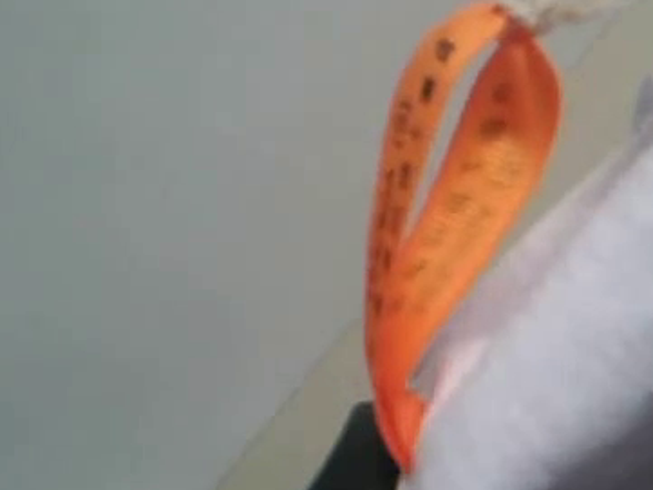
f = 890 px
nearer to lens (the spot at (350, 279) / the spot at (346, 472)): The spot at (346, 472).
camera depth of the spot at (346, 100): 0.597 m.
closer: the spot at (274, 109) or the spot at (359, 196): The spot at (274, 109).
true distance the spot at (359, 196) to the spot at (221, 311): 0.154 m.
